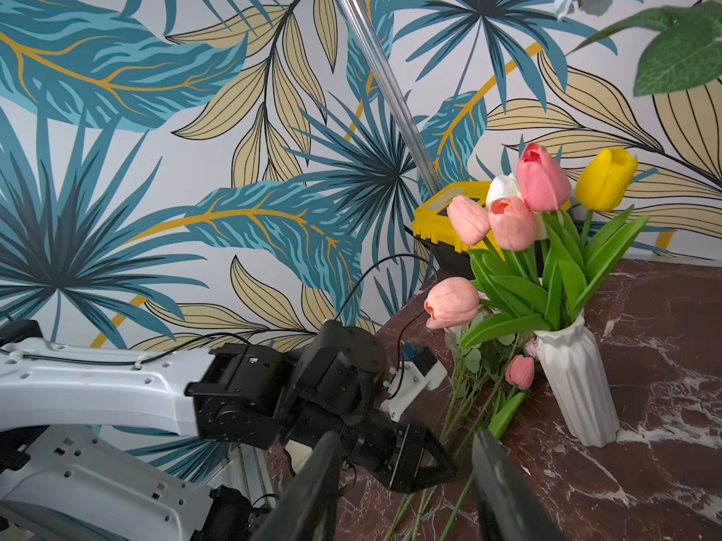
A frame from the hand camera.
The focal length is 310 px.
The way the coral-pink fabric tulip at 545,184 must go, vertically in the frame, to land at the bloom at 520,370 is down.
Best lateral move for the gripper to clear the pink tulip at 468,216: left.
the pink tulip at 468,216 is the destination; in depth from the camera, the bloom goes closer
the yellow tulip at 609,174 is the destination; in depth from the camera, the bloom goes closer
